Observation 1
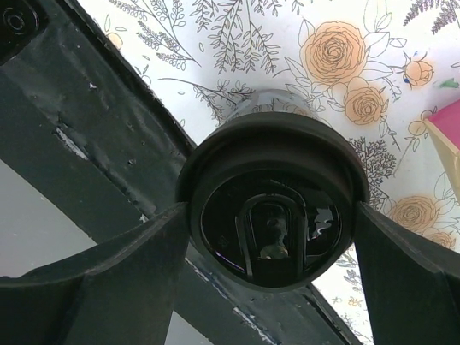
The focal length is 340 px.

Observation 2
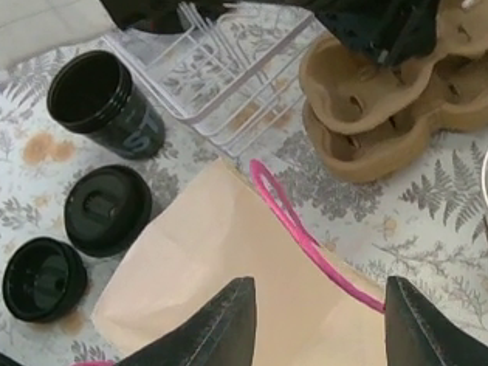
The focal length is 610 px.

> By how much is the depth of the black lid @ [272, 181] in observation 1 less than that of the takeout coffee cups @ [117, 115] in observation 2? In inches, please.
18.5 in
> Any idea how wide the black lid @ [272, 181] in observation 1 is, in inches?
3.1 in
